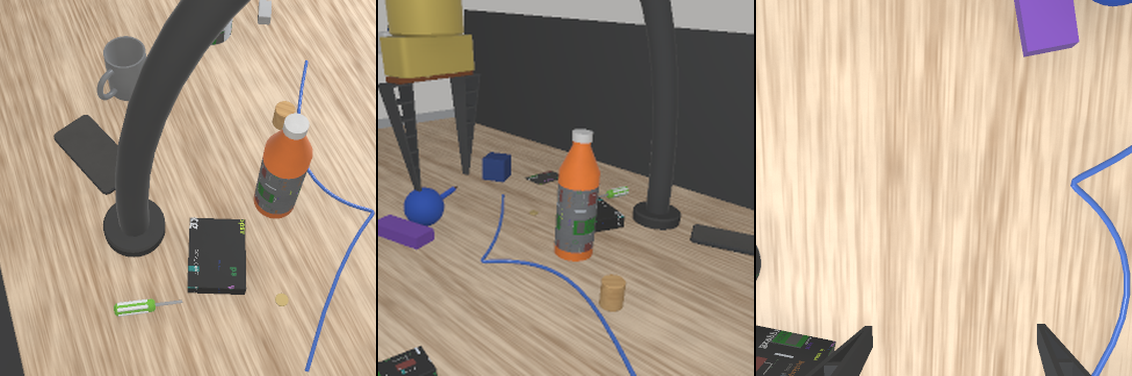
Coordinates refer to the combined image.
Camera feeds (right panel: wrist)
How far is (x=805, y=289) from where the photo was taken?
326mm

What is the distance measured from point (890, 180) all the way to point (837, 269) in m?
0.090

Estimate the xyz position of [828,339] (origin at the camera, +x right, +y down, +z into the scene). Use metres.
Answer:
(-0.100, 0.133, 0.332)

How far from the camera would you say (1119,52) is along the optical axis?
0.915 feet

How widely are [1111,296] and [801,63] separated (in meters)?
0.325

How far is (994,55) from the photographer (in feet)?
0.938

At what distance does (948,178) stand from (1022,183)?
2.46 inches

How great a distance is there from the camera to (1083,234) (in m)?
0.304

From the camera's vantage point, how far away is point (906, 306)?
32.3 cm

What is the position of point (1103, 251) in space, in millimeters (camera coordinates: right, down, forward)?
(140, 56, 305)

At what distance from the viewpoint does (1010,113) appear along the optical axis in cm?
29.2

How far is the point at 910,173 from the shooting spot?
1.000ft

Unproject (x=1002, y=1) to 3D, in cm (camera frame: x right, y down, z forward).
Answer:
(4.6, -14.5, 27.9)

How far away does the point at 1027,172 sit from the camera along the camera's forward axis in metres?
0.299

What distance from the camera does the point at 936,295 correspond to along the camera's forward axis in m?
0.320
